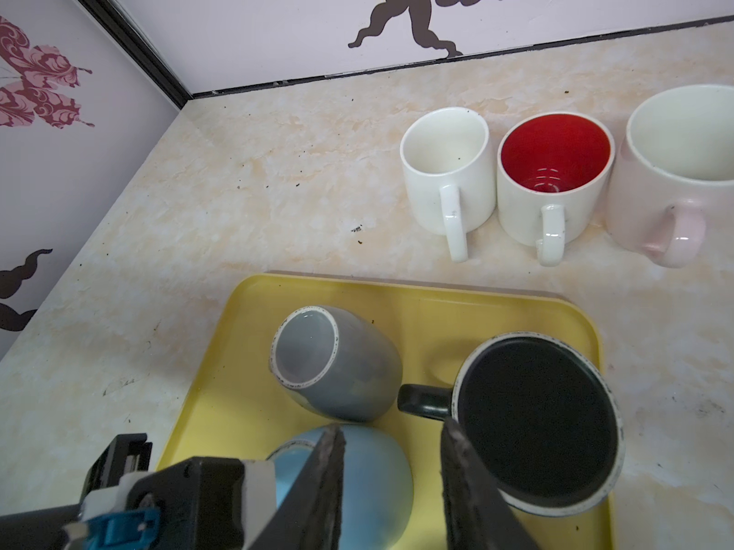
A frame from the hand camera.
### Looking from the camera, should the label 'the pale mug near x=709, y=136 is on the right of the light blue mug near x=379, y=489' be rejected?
No.

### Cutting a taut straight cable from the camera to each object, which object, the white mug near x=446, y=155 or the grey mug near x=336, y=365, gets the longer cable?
The white mug.

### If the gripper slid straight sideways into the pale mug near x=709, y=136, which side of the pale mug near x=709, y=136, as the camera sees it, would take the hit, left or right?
Left.

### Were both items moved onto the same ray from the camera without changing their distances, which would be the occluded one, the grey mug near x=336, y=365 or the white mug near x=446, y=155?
The white mug.

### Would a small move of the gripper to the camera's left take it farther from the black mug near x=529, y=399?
Yes.

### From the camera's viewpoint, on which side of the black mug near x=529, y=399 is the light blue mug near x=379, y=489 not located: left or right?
Right.

